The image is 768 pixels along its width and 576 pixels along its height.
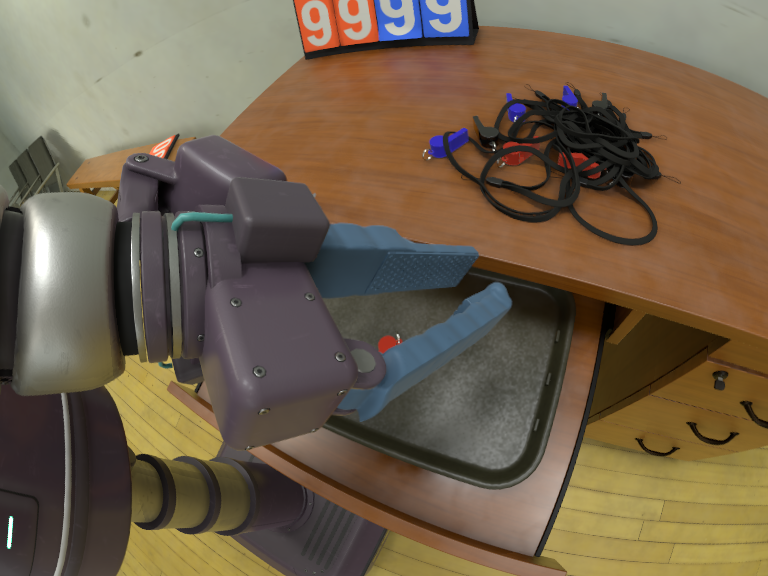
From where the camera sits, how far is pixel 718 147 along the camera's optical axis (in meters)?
0.290

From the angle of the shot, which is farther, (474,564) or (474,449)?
(474,564)

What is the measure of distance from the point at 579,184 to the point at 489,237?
0.108 m

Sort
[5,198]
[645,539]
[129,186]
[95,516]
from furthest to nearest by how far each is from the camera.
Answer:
[645,539]
[95,516]
[129,186]
[5,198]

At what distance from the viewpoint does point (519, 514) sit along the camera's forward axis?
278 mm

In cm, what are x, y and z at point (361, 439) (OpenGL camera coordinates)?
(-2.3, -15.6, -33.7)

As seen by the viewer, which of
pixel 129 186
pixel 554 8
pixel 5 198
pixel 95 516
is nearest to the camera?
pixel 5 198

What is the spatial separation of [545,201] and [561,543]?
0.915m

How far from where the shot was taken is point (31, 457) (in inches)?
6.07

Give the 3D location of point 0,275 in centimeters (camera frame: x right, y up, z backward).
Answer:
(-12.4, 0.4, -6.4)

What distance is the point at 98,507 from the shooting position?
200 millimetres

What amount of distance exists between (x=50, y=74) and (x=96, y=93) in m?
0.515

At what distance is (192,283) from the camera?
111 mm

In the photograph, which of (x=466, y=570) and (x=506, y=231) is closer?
(x=506, y=231)

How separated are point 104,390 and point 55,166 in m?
2.898

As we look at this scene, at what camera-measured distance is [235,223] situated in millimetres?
122

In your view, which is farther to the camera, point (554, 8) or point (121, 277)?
point (554, 8)

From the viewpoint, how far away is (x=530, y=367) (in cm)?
34.8

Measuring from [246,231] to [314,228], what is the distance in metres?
0.027

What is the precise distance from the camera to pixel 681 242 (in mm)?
251

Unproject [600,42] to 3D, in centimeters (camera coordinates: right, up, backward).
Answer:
(41.1, 46.6, -46.1)

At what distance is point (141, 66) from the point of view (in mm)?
1005

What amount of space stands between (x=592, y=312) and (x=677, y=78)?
0.467 m
